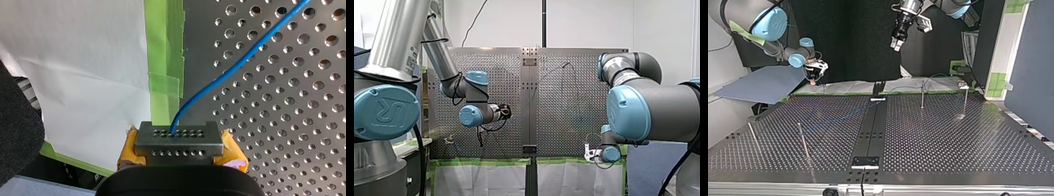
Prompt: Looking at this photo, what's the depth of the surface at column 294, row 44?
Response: 20.7 cm

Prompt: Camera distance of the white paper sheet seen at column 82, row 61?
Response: 33.6 cm

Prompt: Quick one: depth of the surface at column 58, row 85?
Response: 39.6 cm

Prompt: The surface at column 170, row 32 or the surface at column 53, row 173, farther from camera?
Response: the surface at column 53, row 173

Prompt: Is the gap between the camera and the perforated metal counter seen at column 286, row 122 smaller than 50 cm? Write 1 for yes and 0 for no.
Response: 1

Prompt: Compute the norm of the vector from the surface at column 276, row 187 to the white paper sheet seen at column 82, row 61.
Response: 30.1 cm

